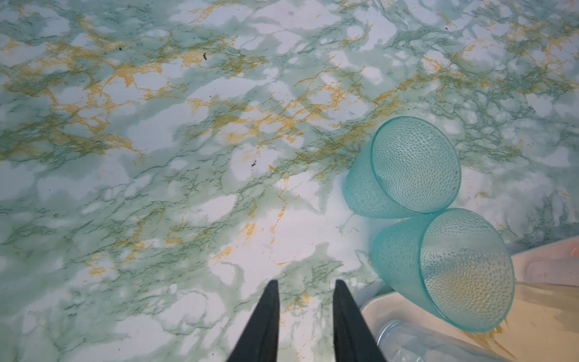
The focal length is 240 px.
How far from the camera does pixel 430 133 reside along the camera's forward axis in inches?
7.73

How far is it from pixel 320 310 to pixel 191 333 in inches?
5.15

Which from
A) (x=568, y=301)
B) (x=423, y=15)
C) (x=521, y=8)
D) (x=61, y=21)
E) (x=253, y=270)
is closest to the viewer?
(x=568, y=301)

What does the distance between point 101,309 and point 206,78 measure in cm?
25.7

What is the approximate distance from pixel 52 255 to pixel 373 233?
0.335 m

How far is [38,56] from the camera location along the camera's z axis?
0.296 m

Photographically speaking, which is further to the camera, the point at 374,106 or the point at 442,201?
the point at 374,106

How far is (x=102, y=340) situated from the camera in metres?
0.249

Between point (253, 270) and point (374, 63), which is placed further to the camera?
point (374, 63)

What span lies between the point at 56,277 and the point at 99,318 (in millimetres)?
56

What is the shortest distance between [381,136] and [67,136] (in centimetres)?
33.8

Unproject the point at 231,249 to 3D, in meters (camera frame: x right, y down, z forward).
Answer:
(-0.061, 0.068, 0.273)

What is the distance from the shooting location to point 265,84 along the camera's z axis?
31.8 centimetres

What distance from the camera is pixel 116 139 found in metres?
0.285

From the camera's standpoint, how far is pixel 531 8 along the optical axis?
0.403 m

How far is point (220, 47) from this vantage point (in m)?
0.323

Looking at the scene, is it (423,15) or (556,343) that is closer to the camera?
(556,343)

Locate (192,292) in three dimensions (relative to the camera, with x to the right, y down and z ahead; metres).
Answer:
(-0.098, 0.104, 0.263)

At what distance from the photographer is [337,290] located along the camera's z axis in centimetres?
9.1

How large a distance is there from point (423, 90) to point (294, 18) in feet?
0.731

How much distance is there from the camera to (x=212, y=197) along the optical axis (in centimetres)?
28.3

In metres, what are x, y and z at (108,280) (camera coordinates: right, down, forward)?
(-0.177, 0.089, 0.258)

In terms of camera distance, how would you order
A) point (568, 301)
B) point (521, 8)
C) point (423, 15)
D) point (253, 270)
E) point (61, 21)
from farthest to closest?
point (521, 8) → point (423, 15) → point (61, 21) → point (253, 270) → point (568, 301)
